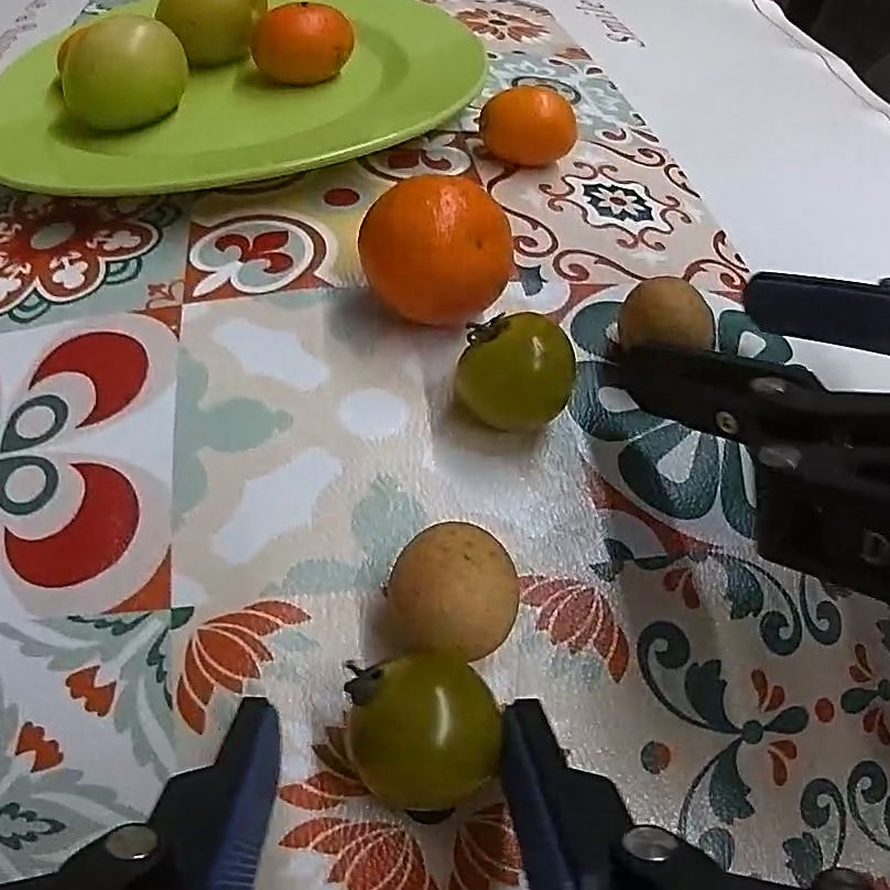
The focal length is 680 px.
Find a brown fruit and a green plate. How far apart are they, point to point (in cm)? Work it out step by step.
Brown fruit: pixel (454, 578), depth ~ 12.2 cm
Green plate: pixel (411, 72), depth ~ 22.7 cm
Gap in the image plane ~ 19.8 cm
Depth gap = 22.7 - 12.2 = 10.5 cm
Straight-line distance = sqrt(gap in the image plane**2 + depth gap**2) = sqrt(19.8**2 + 10.5**2) = 22.4 cm
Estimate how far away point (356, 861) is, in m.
0.120
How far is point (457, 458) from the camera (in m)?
0.160
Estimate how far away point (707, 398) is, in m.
0.129
